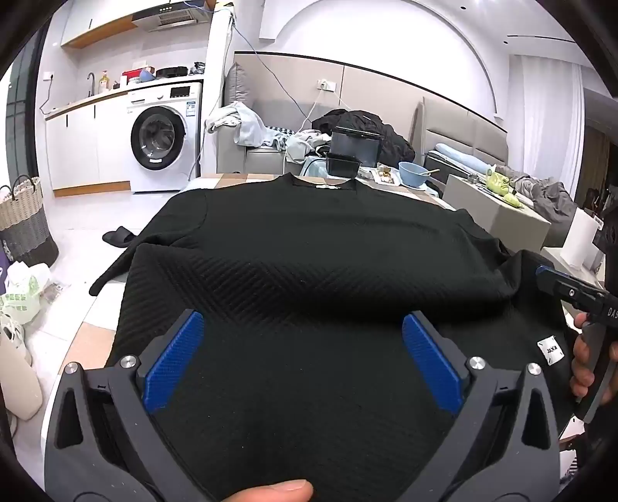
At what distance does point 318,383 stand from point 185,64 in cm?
252.7

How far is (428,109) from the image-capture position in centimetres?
246.6

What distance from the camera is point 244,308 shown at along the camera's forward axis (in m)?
0.20

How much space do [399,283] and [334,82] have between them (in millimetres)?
2852

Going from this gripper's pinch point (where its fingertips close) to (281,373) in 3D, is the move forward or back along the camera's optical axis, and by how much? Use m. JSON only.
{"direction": "forward", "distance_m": 0.029}

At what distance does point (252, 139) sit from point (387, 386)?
64.39 inches

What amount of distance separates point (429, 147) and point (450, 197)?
221.1 cm

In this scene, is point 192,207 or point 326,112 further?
point 326,112

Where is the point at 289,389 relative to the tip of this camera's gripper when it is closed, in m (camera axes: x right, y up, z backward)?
(-0.008, -0.071, -0.018)

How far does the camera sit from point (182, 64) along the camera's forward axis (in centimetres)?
163.4

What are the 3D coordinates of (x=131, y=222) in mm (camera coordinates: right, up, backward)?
(-1162, 142, -1313)

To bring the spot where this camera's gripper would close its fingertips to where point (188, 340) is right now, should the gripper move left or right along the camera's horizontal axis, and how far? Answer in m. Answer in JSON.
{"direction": "left", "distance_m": 0.057}

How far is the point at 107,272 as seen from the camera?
232 mm

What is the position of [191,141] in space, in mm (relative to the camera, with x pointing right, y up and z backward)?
(-889, 823, -1639)

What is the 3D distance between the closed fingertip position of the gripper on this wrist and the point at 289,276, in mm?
80

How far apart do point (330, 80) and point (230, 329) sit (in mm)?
2901

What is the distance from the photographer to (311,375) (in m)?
0.16

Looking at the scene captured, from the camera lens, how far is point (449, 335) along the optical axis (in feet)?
0.66

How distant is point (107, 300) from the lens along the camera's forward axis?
0.657 feet

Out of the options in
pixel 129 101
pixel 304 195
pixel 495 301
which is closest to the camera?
pixel 495 301

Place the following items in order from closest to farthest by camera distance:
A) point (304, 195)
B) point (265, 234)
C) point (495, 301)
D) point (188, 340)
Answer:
1. point (188, 340)
2. point (495, 301)
3. point (265, 234)
4. point (304, 195)

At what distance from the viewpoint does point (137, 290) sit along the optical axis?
6.75 inches

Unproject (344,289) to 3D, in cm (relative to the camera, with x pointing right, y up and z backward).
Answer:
(3.9, -4.2, -20.9)

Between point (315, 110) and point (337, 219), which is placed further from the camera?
point (315, 110)

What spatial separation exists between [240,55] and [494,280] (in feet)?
9.12

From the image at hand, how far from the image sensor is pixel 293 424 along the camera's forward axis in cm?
12.5

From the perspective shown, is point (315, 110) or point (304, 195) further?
point (315, 110)
